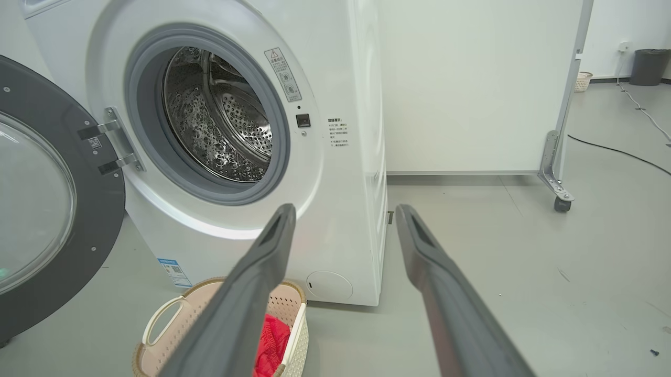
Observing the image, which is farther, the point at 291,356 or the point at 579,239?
the point at 579,239

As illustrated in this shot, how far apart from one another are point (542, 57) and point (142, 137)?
110.4cm

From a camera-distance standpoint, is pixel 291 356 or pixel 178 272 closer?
pixel 291 356

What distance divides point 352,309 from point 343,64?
1.735ft

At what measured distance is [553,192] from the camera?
84.0 centimetres

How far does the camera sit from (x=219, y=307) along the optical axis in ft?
0.21

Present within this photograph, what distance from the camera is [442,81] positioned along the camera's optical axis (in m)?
0.86

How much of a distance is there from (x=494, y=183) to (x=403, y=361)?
0.85 meters

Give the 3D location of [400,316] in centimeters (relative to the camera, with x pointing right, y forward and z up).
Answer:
(15.3, 59.6, -24.8)

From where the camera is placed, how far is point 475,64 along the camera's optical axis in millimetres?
806

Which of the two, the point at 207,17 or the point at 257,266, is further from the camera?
the point at 207,17

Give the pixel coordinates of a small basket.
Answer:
(581, 80)

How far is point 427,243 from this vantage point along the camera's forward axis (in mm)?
92

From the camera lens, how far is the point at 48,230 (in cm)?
39.6

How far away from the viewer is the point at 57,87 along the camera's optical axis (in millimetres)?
410

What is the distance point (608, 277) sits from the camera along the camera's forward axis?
23.04 inches

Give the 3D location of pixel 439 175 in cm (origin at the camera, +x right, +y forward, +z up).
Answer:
(42.6, 104.3, 14.2)

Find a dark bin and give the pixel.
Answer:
(647, 65)

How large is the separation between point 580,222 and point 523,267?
0.30 m
